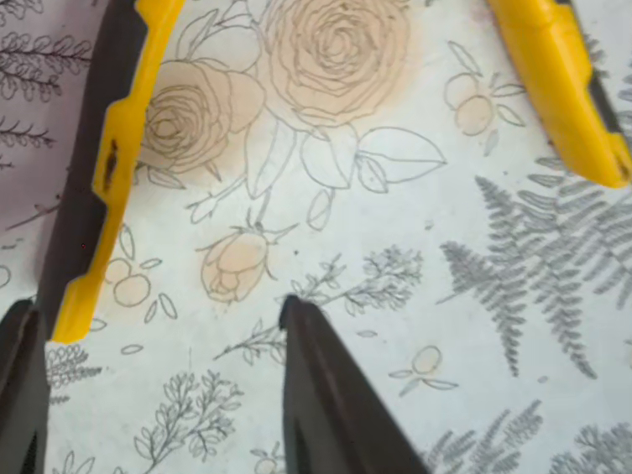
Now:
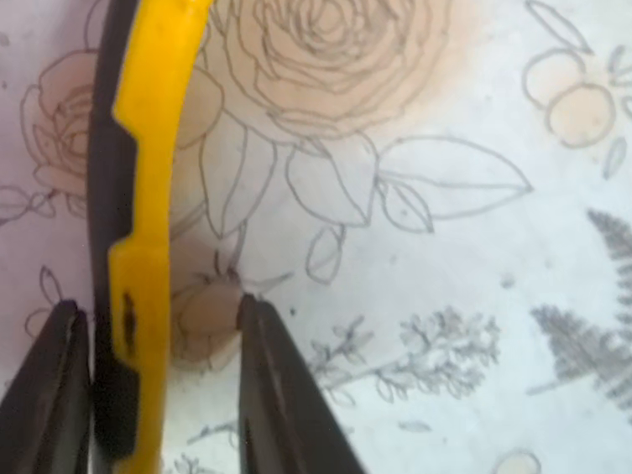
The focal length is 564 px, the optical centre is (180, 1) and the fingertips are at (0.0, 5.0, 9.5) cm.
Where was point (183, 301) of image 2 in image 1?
[221, 247]
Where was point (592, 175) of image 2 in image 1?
[478, 154]
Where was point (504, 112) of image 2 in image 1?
[434, 112]
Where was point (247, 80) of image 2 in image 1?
[281, 85]
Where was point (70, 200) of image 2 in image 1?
[151, 171]
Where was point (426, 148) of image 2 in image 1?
[387, 135]
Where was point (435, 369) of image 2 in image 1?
[382, 290]
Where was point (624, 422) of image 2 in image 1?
[489, 320]
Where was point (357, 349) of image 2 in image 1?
[335, 278]
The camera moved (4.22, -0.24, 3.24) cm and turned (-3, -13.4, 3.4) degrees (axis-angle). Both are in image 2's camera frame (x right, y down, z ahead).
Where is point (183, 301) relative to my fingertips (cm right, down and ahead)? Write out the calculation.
Same point in image 1: (221, 247)
Lens distortion: small
With the camera's turn undone = (221, 247) rotated by (3, 13.4, -3.4) degrees = (370, 217)
Shift in x = 370 - 183 = 187 px
Pixels from centre = 370 - 180 = 190 px
Depth = (focal length · move right - pixels from centre · move ahead) / shift = (564 · 4.22 - 190 · 3.24) / 187 = (2380.08 - 615.6) / 187 = 1764.48 / 187 = 9.4 cm
Right of the camera ≈ 0.0 cm
Down from the camera ≈ 4.7 cm
Offset = (right, down, depth) - fingertips = (0.0, 4.7, 9.4) - (0.0, 5.0, 9.5) = (0.0, -0.3, -0.1) cm
Would closing now pinch that exact spot? yes
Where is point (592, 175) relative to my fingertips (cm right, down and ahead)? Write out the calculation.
Same point in image 1: (478, 154)
Lens distortion: small
With the camera's turn undone = (478, 154) rotated by (3, 13.4, -3.4) degrees = (679, 122)
Shift in x = 679 - 592 = 87 px
Pixels from centre = 679 - 180 = 499 px
Depth = (focal length · move right - pixels from centre · move ahead) / shift = (564 · 4.22 - 499 · 3.24) / 87 = (2380.08 - 1616.76) / 87 = 763.32 / 87 = 8.8 cm
Right of the camera ≈ 6.4 cm
Down from the camera ≈ 2.5 cm
Offset = (right, down, depth) - fingertips = (6.4, 2.5, 8.8) - (0.0, 5.0, 9.5) = (6.4, -2.5, -0.7) cm
Would closing now pinch that exact spot? no
